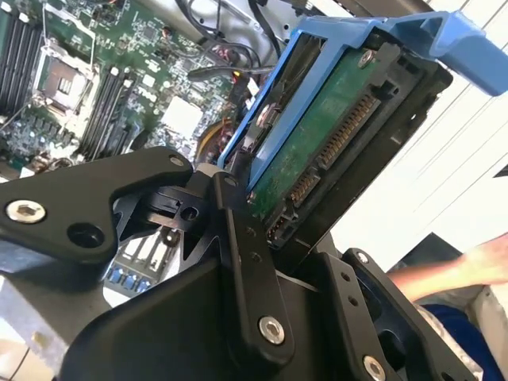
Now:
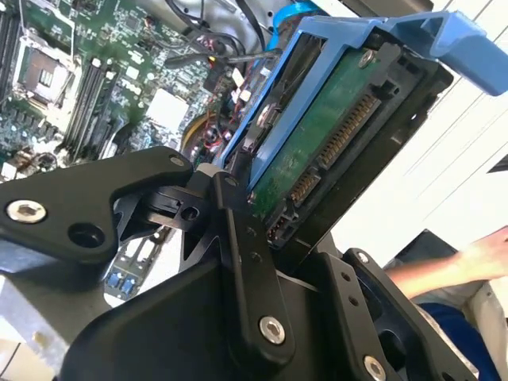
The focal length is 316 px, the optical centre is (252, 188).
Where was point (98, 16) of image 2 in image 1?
[116, 26]
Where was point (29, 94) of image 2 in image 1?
[48, 101]
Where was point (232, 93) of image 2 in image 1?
[247, 101]
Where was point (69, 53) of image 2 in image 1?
[88, 62]
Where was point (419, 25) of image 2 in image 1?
on the gripper
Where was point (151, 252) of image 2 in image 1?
[164, 254]
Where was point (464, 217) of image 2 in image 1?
[469, 220]
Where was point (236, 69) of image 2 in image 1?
[251, 79]
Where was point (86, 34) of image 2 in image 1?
[105, 44]
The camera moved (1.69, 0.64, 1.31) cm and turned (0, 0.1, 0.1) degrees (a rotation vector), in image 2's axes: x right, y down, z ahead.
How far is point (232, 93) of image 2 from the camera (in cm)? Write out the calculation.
In image 1: (247, 101)
Lens distortion: small
Corrected for the turn = (247, 101) rotated by (0, -0.1, -0.1) degrees = (246, 101)
Shift in x = 246 - 232 = 14 px
Pixels from centre = 246 - 252 = -6 px
Depth = (focal length × move right - pixels from centre × move ahead) / shift = (316 × 1.69 - (-6) × 1.31) / 14 = (534.04 - (-7.86)) / 14 = 541.9 / 14 = 38.7 cm
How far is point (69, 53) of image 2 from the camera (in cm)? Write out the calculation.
In image 1: (88, 62)
Lens distortion: small
Corrected for the turn = (88, 62) rotated by (0, -0.1, -0.1) degrees = (87, 62)
Shift in x = 87 - 69 = 18 px
Pixels from centre = 87 - 252 = -165 px
Depth = (focal length × move right - pixels from centre × move ahead) / shift = (316 × 1.69 - (-165) × 1.31) / 18 = (534.04 - (-216.15)) / 18 = 750.19 / 18 = 41.7 cm
